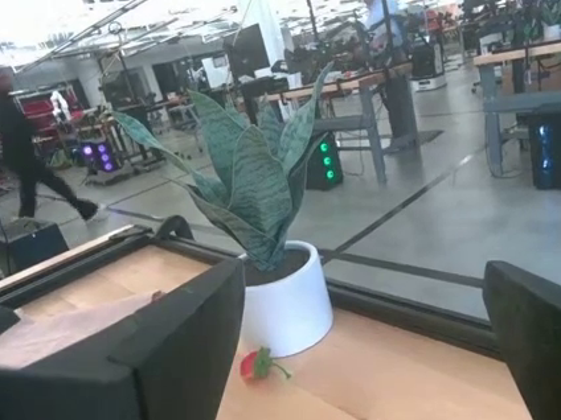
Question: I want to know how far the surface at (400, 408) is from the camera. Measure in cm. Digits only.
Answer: 30.7

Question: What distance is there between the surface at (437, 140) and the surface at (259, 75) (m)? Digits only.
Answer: 1.580

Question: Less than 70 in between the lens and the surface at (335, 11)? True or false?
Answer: false

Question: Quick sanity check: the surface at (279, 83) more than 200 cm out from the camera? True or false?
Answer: true

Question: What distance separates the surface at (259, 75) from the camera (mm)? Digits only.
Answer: 3516

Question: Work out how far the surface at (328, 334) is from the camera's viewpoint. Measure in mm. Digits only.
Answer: 412

